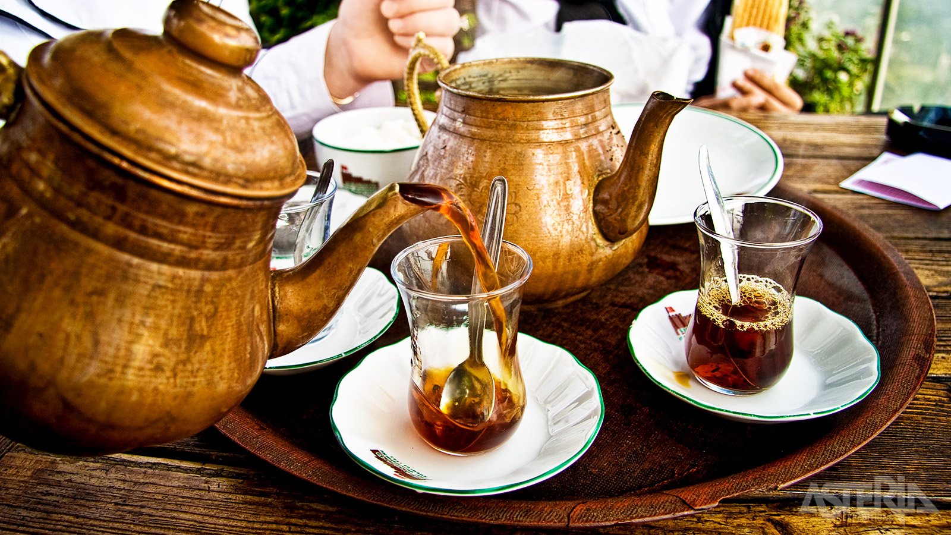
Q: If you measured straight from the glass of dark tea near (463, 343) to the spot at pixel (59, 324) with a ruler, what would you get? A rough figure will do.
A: 159 millimetres.
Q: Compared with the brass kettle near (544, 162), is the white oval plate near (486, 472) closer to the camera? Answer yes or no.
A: Yes.
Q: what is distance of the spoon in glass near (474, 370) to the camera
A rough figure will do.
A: 387 millimetres.
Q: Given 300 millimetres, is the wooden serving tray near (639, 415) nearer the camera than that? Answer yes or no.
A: No.
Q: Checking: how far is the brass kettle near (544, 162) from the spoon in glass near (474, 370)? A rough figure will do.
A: 118 millimetres.
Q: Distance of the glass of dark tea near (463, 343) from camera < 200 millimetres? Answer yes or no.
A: No.
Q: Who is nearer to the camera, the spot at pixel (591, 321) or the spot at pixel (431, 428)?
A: The spot at pixel (431, 428).
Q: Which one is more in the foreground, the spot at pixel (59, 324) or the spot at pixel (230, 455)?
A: The spot at pixel (59, 324).
